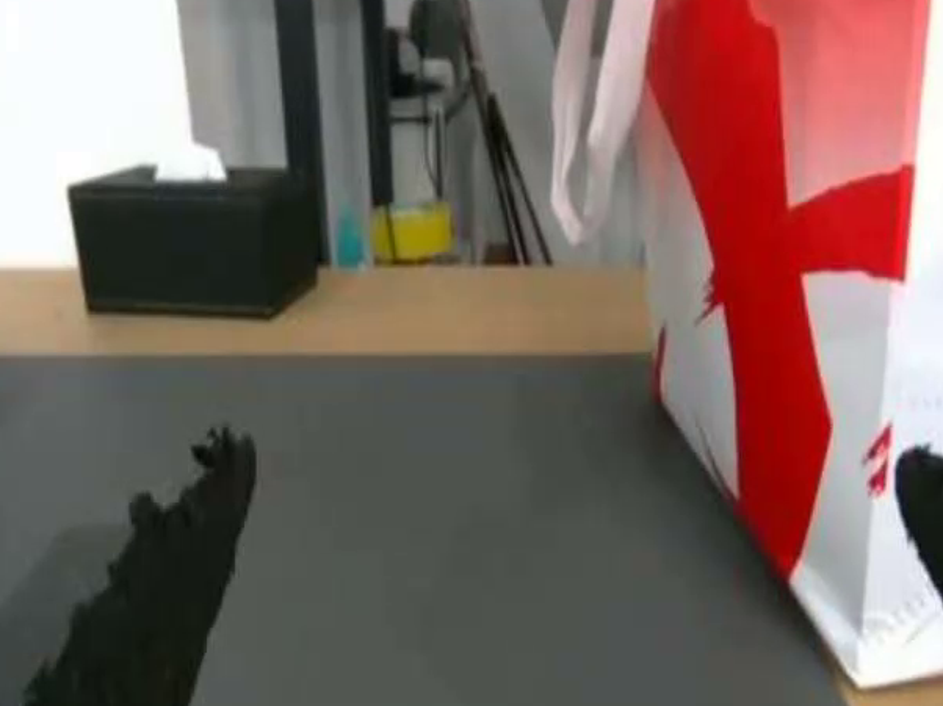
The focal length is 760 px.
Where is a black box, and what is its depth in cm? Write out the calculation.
Position in the image: (223, 248)
Edge pixels: (76, 238), (319, 244)
Apparent size = sqrt((319 - 76)^2 + (244 - 238)^2) = 243 px
Physical size ≈ 23.1 cm
Distance = focal length * physical size / apparent size = 760 * 23.1 / 243 = 72.2 cm
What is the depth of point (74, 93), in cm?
85.3
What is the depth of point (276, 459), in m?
0.500
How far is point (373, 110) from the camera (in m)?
1.488
